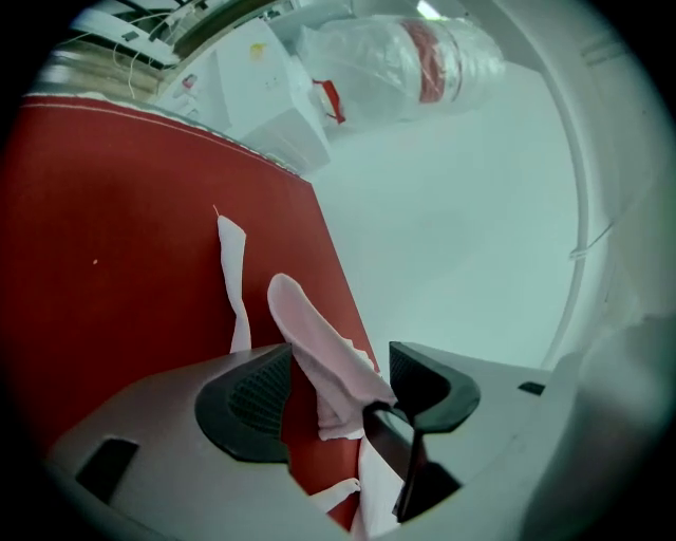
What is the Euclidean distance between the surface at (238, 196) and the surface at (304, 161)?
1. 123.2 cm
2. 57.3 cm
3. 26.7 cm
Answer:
3
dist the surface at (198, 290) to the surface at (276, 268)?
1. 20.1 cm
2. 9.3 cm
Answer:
2
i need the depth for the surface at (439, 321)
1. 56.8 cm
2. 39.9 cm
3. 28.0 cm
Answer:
1
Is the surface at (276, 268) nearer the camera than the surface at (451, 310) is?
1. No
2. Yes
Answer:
2
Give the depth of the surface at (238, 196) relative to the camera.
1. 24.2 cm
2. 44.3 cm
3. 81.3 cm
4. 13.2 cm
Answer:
4
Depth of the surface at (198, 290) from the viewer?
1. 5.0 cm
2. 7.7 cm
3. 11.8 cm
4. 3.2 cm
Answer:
2
